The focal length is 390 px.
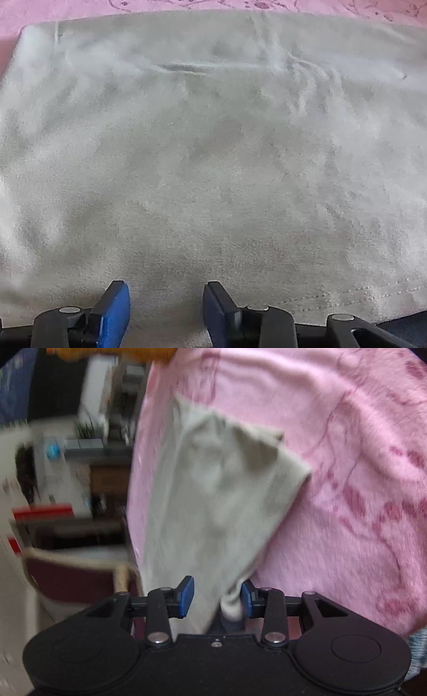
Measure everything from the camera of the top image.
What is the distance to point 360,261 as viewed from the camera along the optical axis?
17.8cm

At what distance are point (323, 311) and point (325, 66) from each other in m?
0.18

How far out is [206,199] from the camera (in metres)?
0.19

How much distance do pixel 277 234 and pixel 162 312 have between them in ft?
0.21

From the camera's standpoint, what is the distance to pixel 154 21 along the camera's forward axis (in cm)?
28.5

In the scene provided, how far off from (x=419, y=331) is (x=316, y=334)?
10.8 centimetres

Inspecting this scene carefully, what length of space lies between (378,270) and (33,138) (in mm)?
191

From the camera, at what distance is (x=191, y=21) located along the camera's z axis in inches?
11.39

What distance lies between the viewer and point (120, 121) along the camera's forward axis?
211 mm

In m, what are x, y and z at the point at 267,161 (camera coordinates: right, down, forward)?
(0.029, -0.007, 0.205)

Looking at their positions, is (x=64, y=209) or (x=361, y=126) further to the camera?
(x=361, y=126)

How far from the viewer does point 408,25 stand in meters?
0.33

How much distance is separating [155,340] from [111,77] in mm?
158

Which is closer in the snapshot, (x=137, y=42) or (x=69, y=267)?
(x=69, y=267)

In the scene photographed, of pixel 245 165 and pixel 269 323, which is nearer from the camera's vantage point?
pixel 269 323

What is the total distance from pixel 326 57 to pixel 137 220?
19.5 centimetres

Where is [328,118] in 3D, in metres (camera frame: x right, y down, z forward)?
(0.071, -0.034, 0.232)

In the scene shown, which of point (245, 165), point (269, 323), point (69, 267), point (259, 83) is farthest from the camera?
point (259, 83)

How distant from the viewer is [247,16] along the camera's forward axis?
0.994 ft

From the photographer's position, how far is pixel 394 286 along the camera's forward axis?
17.3 centimetres

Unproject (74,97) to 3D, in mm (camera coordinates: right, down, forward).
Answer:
(-81, -46, 217)

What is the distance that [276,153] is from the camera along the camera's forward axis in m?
0.21

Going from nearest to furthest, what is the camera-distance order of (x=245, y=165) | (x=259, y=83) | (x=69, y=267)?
(x=69, y=267)
(x=245, y=165)
(x=259, y=83)
